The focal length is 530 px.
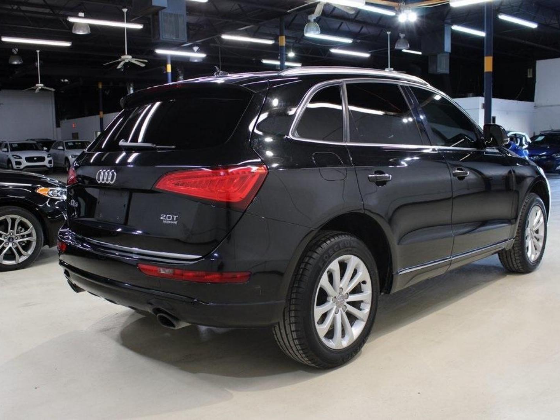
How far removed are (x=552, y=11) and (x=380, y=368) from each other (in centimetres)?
2246

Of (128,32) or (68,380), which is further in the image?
(128,32)

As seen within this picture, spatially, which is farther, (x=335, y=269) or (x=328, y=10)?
(x=328, y=10)

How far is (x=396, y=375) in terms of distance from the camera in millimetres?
2735

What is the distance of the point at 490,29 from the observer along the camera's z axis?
1352 centimetres

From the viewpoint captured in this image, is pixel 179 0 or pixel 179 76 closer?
pixel 179 0

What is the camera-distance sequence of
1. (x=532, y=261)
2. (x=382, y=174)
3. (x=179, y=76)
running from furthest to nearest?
(x=179, y=76) → (x=532, y=261) → (x=382, y=174)

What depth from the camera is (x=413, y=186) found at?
3130 mm

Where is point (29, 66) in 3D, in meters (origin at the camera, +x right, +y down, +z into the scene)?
(-12.36, -7.08, 25.97)

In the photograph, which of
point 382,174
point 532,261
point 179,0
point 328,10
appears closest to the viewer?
point 382,174

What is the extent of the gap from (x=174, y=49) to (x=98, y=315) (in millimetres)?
17649

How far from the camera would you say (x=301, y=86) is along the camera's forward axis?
277cm

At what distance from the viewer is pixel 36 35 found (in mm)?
20283

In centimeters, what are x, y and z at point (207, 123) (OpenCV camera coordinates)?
(-36, -43, 262)

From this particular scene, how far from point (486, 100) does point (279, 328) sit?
13284mm

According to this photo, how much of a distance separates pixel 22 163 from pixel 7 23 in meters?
4.94

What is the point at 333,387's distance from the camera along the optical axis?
8.59 ft

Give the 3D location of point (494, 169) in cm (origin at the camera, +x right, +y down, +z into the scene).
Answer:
(159, -30, 397)

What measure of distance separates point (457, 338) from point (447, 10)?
699 inches

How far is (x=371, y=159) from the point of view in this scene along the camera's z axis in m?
2.91

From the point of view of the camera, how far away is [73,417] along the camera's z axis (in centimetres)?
235

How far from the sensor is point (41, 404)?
248cm

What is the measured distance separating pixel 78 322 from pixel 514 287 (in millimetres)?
3317
